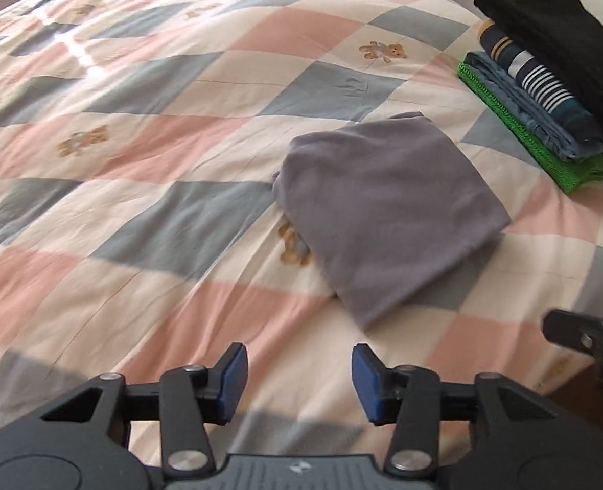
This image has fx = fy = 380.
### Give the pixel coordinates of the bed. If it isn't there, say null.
113,147

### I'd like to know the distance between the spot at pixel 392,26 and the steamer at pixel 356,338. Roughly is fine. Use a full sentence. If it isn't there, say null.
null

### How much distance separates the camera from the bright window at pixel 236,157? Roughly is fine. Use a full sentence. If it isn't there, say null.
null

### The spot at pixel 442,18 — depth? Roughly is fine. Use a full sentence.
The z-distance from the camera to the spot at pixel 442,18 is 0.62 metres.

